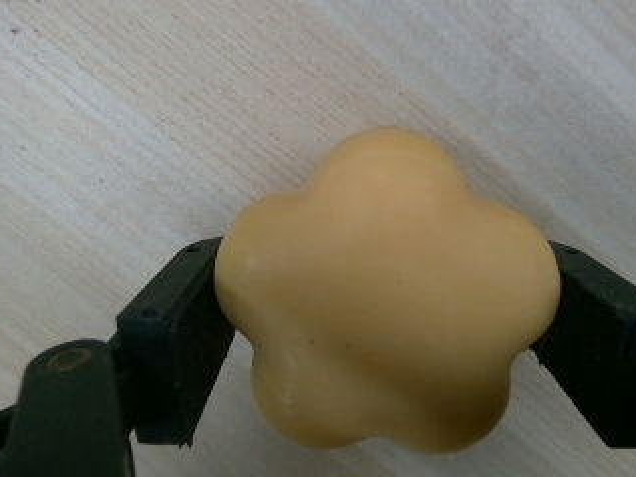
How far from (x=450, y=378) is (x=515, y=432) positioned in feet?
0.206

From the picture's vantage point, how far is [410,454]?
119 mm

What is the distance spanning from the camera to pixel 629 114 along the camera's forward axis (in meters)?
0.097

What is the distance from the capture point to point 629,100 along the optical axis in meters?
0.097

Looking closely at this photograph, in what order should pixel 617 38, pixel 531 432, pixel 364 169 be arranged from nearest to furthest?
pixel 364 169, pixel 617 38, pixel 531 432

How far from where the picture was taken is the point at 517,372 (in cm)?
11.2

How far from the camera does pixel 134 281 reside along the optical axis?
115 mm

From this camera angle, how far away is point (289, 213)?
0.241 feet

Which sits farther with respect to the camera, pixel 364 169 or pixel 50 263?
pixel 50 263

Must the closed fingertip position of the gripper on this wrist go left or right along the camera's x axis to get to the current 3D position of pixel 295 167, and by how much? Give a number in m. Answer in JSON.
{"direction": "left", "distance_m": 0.019}

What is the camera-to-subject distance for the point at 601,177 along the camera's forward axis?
0.100m

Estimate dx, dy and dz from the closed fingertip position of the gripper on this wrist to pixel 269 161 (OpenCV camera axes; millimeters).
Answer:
(-26, -25, -6)

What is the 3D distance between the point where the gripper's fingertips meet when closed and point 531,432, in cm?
6.4

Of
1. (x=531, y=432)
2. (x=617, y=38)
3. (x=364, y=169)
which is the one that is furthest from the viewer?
(x=531, y=432)

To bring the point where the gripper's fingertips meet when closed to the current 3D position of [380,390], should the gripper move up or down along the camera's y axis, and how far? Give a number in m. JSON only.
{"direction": "down", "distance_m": 0.019}

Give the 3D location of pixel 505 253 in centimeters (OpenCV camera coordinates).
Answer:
(3.1, 0.2, 6.9)

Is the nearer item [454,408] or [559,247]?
[454,408]

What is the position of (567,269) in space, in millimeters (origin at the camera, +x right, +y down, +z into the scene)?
(46, 6, 77)

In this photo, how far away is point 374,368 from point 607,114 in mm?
82

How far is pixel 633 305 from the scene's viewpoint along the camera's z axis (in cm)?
6.6

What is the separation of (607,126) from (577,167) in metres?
0.011

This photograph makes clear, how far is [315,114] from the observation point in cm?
10.3

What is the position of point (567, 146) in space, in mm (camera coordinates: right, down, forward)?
(59, -22, 100)

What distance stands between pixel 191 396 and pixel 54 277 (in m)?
0.066

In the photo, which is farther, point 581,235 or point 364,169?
point 581,235

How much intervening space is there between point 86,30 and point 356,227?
3.36 inches
